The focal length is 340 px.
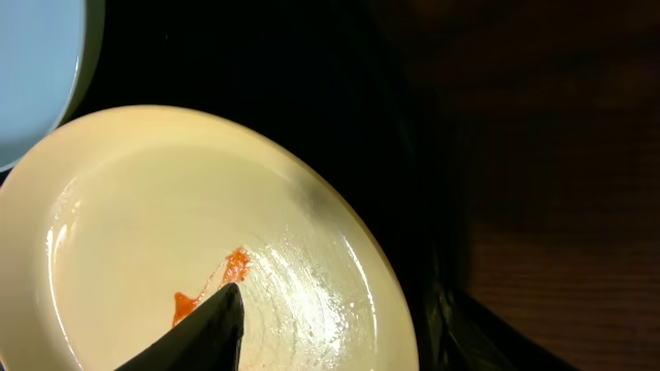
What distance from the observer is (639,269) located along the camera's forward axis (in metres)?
0.113

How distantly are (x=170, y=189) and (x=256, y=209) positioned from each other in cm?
3.8

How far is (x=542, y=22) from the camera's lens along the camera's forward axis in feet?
0.340

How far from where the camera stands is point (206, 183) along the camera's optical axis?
5.28 inches

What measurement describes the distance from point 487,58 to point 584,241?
71mm

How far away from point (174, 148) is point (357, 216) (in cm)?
7.7

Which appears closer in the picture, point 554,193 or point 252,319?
point 554,193

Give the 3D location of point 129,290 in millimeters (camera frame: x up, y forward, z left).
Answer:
(-49, 152, 91)

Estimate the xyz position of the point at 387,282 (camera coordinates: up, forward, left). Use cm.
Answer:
(-3.6, 12.1, -2.2)

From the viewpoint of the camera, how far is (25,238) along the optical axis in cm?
15.4

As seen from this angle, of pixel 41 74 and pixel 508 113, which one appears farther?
pixel 41 74

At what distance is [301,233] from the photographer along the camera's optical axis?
130 millimetres

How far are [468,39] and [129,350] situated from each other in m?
0.194

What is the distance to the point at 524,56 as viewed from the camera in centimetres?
10.6

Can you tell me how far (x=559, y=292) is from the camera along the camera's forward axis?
11.9cm

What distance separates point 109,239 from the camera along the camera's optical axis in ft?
0.494

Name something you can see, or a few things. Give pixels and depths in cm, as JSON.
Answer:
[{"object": "yellow plate", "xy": [155, 206], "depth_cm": 14.2}]
